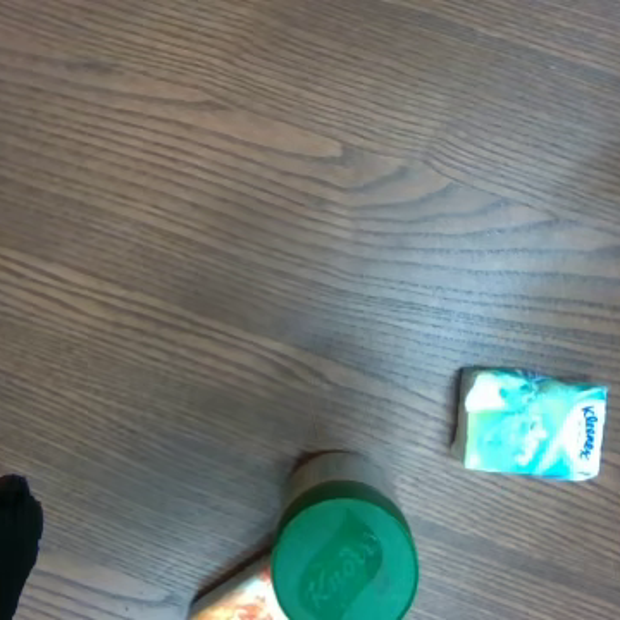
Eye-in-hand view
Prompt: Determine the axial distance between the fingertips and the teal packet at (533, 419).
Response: 169 mm

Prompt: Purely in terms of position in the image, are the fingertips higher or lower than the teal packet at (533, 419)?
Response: Lower

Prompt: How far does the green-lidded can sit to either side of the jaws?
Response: Right by 16 mm

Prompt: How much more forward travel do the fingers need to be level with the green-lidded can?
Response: 97 mm

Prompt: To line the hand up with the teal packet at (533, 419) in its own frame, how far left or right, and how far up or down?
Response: Right by 118 mm, then down by 108 mm

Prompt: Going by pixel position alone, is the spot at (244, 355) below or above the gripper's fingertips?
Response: Above

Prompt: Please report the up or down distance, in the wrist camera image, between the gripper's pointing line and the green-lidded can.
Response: Down by 129 mm

